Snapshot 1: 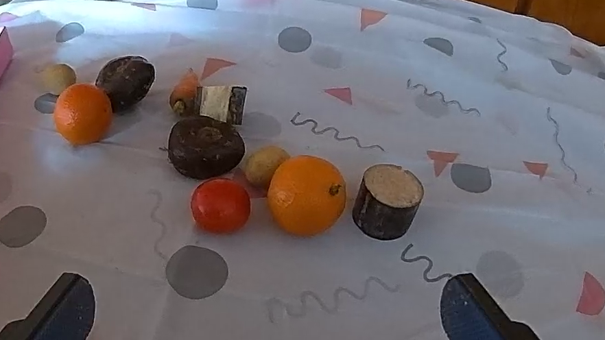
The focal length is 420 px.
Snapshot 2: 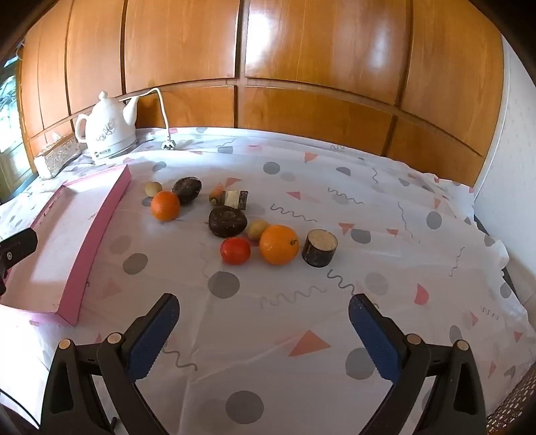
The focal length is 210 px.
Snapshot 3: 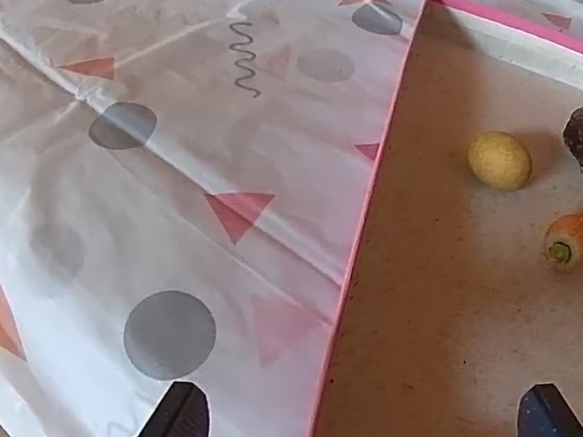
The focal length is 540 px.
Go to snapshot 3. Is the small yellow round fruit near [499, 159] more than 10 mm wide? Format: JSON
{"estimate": true}
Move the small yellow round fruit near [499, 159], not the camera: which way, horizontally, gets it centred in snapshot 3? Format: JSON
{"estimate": "left"}
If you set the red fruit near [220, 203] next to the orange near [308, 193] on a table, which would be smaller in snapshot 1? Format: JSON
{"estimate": "red fruit"}
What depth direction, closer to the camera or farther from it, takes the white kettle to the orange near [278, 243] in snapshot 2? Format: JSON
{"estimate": "closer"}
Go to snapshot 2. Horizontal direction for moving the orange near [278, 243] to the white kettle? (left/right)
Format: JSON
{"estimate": "left"}
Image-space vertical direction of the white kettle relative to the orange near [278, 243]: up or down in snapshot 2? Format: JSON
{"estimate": "up"}
